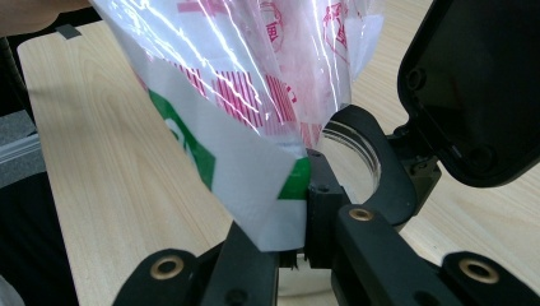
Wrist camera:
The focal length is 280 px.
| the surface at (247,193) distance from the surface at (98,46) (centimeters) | 40.9 |
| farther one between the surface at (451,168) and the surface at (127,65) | surface at (127,65) |
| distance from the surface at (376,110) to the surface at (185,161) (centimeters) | 18.6 |
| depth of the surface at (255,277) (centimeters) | 5.7 |
